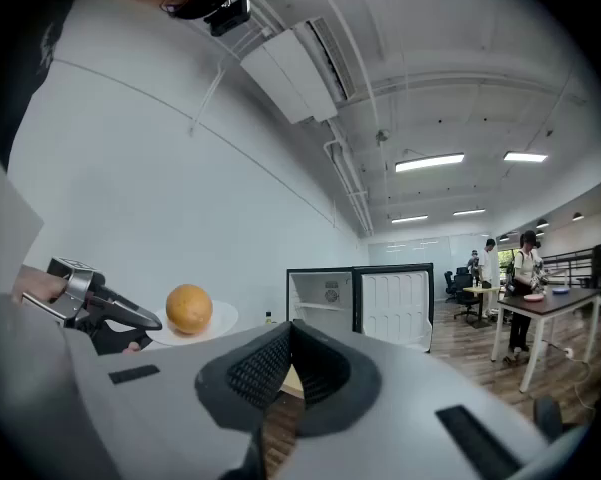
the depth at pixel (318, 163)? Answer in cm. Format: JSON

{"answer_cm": 236.7}

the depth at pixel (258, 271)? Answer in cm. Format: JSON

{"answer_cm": 104.2}

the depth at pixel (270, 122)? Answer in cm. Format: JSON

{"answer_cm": 135.9}

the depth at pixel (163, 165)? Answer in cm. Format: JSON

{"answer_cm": 54.0}

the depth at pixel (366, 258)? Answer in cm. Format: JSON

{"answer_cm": 466.8}

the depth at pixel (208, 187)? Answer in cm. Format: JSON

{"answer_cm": 76.7}

